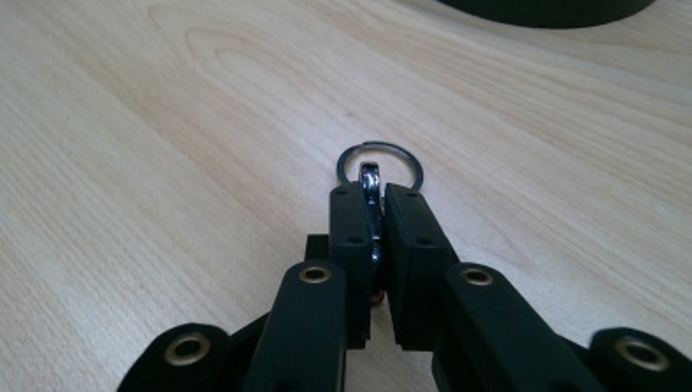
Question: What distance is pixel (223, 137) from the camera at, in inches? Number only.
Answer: 5.7

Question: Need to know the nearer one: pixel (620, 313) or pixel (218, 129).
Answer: pixel (620, 313)

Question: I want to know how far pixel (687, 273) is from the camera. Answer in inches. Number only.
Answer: 4.6

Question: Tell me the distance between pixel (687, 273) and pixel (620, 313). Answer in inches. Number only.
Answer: 1.1

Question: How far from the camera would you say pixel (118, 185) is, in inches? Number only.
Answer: 5.3

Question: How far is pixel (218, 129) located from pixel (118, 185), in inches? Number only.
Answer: 1.6

